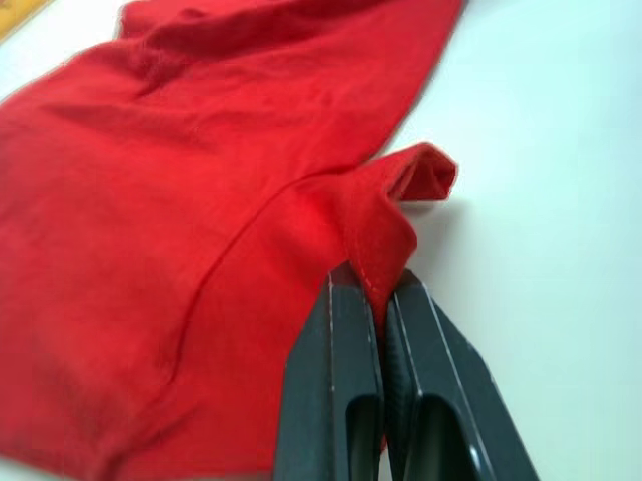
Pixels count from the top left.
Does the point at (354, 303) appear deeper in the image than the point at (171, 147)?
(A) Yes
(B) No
(B)
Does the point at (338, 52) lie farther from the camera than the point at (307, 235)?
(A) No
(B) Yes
(B)
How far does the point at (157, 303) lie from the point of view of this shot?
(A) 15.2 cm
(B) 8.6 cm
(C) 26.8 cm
(A)
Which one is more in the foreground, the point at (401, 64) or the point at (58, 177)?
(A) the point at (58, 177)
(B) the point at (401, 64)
(B)
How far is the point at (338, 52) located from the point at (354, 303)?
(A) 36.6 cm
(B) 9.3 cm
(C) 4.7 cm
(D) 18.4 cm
(D)
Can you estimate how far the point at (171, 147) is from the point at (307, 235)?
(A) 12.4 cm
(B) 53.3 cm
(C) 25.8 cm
(A)
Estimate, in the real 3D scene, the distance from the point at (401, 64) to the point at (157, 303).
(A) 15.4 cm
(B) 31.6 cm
(A)
